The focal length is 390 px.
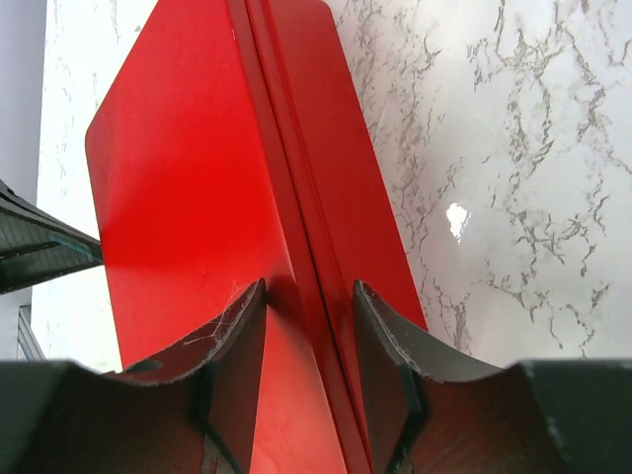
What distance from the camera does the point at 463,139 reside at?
0.567ft

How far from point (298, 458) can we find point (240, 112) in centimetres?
13.6

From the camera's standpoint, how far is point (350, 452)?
5.13 inches

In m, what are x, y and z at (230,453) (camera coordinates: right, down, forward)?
(-0.018, 0.046, 0.082)

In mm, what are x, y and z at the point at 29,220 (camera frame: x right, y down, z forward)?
(-195, -12, 262)

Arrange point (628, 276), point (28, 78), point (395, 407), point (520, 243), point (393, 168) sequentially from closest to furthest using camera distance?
point (395, 407), point (628, 276), point (520, 243), point (393, 168), point (28, 78)

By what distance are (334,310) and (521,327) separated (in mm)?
84

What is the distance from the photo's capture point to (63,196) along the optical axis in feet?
1.749

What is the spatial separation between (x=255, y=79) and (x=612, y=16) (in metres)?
0.131

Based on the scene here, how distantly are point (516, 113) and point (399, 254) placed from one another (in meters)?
0.079

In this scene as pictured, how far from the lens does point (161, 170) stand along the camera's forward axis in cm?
20.1

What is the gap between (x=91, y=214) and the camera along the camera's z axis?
46.9 centimetres

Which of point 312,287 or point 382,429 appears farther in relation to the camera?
point 312,287

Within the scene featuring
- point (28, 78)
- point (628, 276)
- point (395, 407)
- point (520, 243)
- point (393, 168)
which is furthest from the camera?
point (28, 78)

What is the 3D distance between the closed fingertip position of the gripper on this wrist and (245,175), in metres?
0.052

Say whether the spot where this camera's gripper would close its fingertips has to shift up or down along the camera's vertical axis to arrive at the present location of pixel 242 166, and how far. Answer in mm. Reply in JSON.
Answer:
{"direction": "up", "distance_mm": 49}

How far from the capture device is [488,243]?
0.552ft

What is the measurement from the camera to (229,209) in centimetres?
16.1

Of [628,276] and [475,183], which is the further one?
[475,183]

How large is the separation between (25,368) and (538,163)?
172mm

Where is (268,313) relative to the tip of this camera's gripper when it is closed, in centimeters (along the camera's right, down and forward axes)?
(-1.6, 0.9, 0.1)

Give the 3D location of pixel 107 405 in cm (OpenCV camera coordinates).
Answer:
(-2.2, 1.8, 4.0)

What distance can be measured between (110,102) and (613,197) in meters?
0.272

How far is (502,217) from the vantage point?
0.538 ft

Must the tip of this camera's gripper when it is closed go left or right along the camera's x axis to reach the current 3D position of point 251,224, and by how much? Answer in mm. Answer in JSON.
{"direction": "left", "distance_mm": 23}

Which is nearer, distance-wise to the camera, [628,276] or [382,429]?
[382,429]

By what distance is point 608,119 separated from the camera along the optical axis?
0.138m
